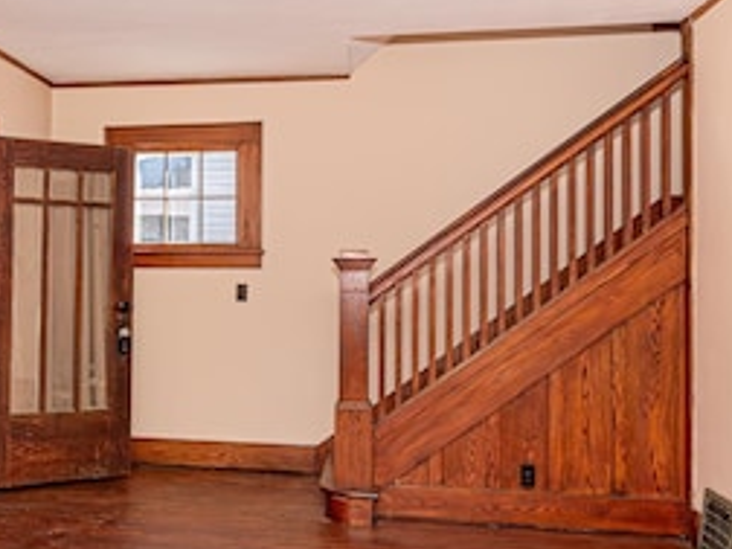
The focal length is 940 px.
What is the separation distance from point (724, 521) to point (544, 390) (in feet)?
3.24

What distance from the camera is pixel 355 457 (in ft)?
16.6

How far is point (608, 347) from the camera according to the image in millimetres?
5054

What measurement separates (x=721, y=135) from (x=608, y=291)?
91 cm

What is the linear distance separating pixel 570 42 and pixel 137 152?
9.30 ft

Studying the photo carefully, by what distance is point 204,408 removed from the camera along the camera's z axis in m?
6.25

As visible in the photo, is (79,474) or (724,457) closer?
(724,457)

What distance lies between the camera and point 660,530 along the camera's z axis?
508 centimetres

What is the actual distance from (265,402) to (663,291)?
8.32 ft

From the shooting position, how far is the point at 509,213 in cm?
554

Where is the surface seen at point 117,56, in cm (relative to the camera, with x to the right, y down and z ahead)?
(-152, -134, 559)

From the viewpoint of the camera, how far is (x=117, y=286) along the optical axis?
576 cm

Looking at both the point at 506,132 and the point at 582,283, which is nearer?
the point at 582,283

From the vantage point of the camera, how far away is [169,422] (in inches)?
247

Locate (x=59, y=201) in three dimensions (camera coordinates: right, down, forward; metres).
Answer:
(-1.86, -0.44, 5.49)

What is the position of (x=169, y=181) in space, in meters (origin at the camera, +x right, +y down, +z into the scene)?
(-1.35, -0.64, 6.32)

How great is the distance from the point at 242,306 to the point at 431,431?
68.9 inches

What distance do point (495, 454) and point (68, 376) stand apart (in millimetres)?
2508

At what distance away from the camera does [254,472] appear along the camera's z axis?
6160 mm

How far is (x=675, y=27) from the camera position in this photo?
5.70m

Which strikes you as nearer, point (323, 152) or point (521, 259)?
point (521, 259)
